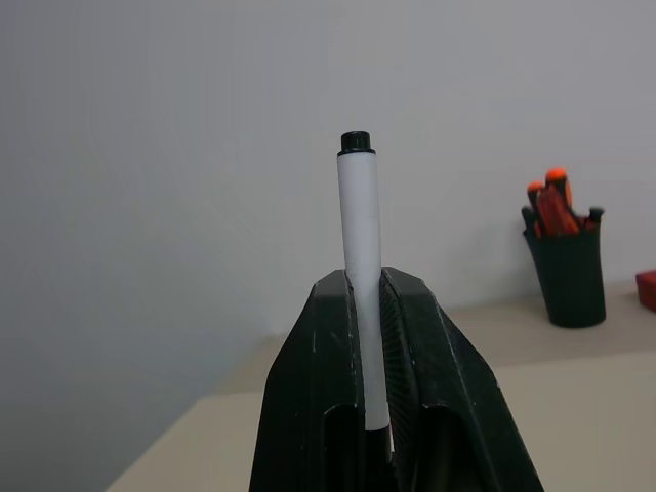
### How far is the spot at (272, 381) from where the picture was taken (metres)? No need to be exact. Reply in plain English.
The spot at (272, 381) sits 0.06 m from the camera.

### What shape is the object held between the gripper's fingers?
A long, thin cylinder

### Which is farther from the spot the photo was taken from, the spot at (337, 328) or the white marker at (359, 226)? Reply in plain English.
In terms of distance to the camera, between the spot at (337, 328) and the white marker at (359, 226) the larger belongs to the white marker at (359, 226).

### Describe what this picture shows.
A dark gripper holds a white marker with a black cap upright, with a dark cup of orange and black items in the background near a plain wall.

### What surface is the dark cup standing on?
It is standing on a pale, flat surface in front of a plain wall.

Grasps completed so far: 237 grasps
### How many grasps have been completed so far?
237 grasps

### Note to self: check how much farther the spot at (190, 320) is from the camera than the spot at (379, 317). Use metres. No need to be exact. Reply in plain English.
The front-to-back separation from the spot at (379, 317) back to the spot at (190, 320) is 0.70 m.

